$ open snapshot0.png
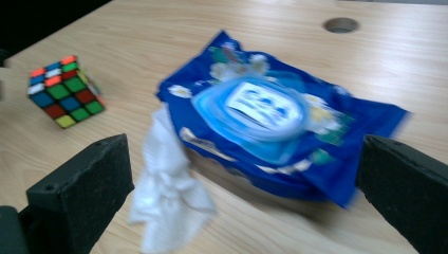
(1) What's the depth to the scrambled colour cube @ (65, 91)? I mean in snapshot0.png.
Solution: Around 26.0 centimetres.
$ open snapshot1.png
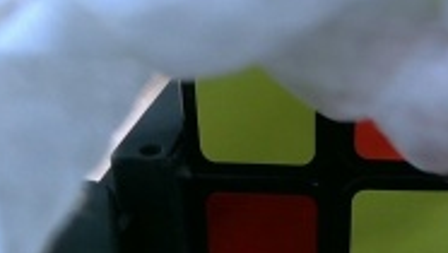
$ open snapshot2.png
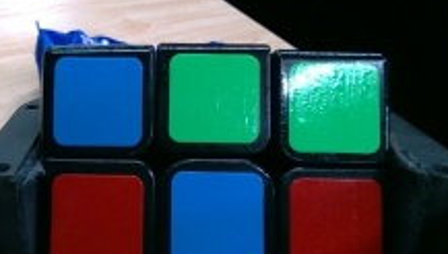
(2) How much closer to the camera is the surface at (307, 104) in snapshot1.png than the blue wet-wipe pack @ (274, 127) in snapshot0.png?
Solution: 12.8 centimetres.
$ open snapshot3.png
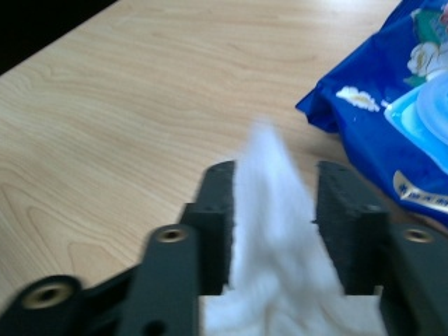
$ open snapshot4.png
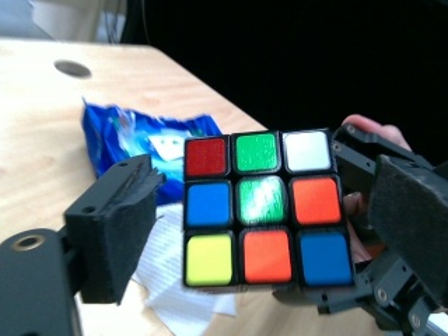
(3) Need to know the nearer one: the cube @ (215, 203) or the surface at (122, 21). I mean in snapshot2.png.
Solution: The cube @ (215, 203).
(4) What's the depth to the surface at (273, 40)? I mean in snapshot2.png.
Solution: Around 57.6 centimetres.
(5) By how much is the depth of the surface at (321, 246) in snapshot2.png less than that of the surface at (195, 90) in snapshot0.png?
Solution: 16.3 centimetres.
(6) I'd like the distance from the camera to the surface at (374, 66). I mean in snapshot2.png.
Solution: Around 8.5 centimetres.
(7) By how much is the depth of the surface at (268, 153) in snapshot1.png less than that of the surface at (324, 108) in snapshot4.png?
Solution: 98.3 centimetres.
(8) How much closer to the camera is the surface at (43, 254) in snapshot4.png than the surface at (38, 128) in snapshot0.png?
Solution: 23.2 centimetres.
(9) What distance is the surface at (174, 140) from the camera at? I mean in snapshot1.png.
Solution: Around 8.3 centimetres.
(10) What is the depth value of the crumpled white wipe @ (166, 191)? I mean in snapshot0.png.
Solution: Around 17.9 centimetres.
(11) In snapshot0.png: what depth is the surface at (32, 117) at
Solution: Around 31.5 centimetres.
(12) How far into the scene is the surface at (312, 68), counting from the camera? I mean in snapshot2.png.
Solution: Around 8.4 centimetres.
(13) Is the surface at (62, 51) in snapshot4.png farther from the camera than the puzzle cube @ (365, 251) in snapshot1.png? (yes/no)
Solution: Yes.
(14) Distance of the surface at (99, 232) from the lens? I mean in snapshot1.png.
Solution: Around 7.2 centimetres.
